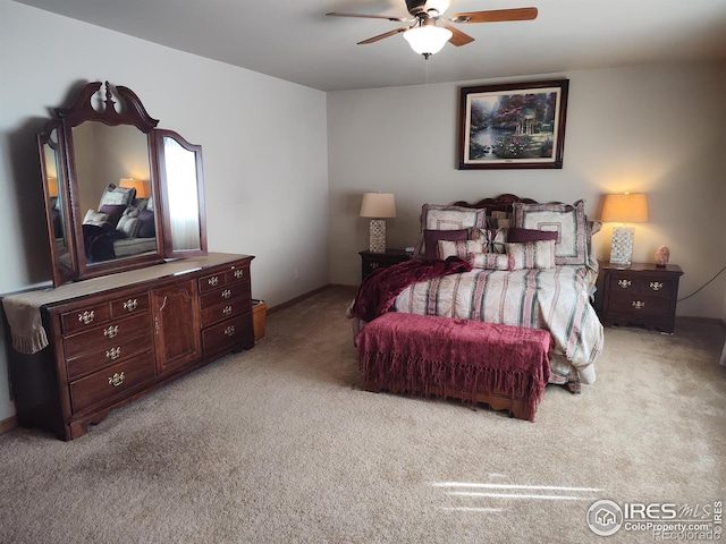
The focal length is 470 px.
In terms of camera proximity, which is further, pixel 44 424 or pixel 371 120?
pixel 371 120

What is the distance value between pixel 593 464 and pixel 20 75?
381 centimetres

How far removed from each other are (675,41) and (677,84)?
93cm

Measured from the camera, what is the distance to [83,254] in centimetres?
290

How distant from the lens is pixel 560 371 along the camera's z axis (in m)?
3.16

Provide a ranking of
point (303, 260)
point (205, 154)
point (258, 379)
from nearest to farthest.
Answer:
1. point (258, 379)
2. point (205, 154)
3. point (303, 260)

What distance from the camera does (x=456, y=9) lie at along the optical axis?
9.55 ft

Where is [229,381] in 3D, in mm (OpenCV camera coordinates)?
(-971, 798, 3391)

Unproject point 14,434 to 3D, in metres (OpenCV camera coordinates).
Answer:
(-2.02, 0.94, 2.69)

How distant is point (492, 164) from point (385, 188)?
4.31 ft

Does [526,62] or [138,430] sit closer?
[138,430]

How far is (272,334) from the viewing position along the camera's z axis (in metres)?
4.40

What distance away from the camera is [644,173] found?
459 centimetres

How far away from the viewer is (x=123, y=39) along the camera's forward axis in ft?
10.7

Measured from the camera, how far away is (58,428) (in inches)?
103

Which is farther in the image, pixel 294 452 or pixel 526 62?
pixel 526 62

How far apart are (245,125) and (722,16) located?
3770 mm

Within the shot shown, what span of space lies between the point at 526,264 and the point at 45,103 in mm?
3673

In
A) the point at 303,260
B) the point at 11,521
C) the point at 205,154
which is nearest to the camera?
the point at 11,521

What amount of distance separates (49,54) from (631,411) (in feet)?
13.8

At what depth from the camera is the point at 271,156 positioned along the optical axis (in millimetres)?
4902

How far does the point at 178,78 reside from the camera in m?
3.73

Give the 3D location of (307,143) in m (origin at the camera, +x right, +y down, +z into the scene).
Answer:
(-0.65, -1.53, 5.54)
